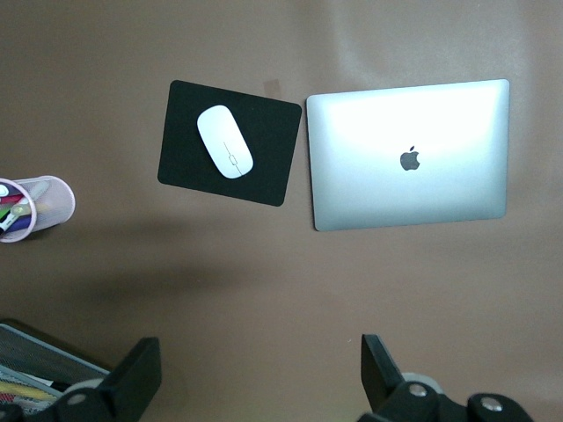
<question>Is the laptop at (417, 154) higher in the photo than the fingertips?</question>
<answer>yes</answer>
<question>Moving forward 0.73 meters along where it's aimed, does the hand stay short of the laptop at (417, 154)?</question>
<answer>no</answer>
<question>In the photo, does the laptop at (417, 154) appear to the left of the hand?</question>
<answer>no</answer>
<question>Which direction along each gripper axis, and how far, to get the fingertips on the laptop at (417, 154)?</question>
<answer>right 0.213 meters; up 0.123 meters; forward 0.369 meters</answer>
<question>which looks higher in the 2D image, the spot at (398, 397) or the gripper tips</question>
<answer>the gripper tips</answer>
